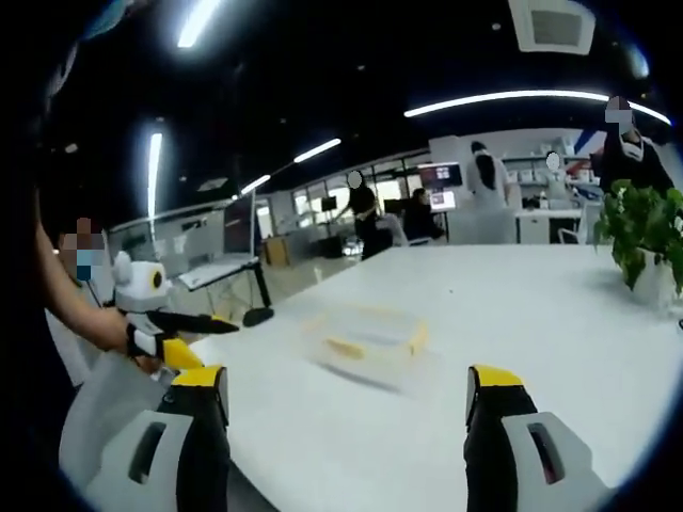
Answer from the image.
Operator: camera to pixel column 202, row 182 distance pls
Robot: 4.126m.
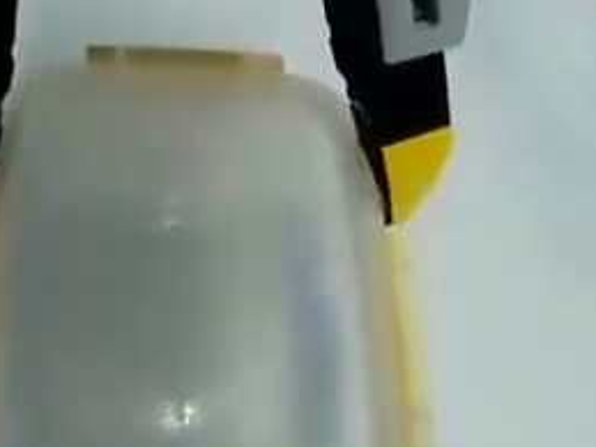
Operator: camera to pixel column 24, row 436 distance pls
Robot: 0.122m.
